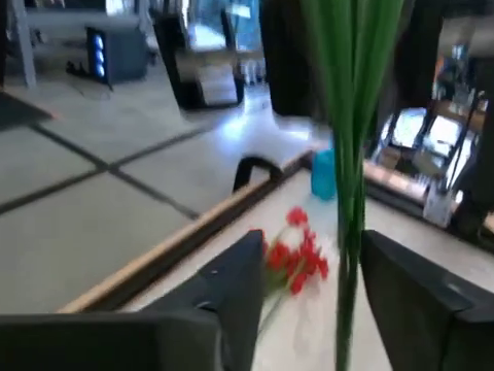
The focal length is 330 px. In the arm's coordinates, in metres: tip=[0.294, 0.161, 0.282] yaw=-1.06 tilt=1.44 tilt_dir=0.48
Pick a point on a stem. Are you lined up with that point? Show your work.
Stem: at (354, 205)
Where the gripper would land, going straight down: (313, 246)
Error right in the image ≈ 0.007 m
Error up in the image ≈ -0.003 m
Image right, in the arm's axes = (cos(yaw), sin(yaw)) = (cos(-1.06), sin(-1.06)) = (0.489, -0.872)
Image up, in the arm's axes = (-sin(yaw), cos(yaw)) = (0.872, 0.489)
Move = error right × image right + error up × image up = 0.007 × (0.489, -0.872) + (-0.003) × (0.872, 0.489) = (0.001, -0.008) m
Goal = tip + move = (0.294, 0.161) + (0.001, -0.008) = (0.295, 0.153) m
Distance to move = √(0.001² + (-0.008)²) = 0.008 m
Lined up (within 0.02 m)? 0.008 < 0.02, so yes
